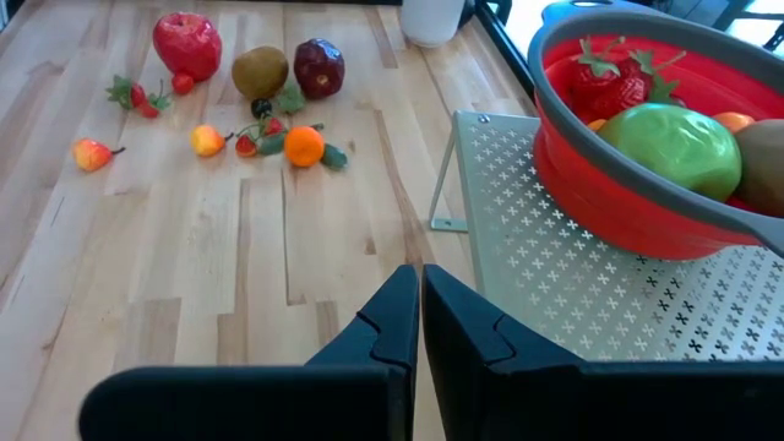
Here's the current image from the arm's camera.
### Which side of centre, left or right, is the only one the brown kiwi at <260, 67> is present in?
left

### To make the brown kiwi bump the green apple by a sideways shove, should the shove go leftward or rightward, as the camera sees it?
rightward

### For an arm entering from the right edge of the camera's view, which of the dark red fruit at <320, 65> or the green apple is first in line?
the green apple

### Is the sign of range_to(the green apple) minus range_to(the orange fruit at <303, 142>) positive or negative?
negative

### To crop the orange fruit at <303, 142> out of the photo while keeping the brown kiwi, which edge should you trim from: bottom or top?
bottom

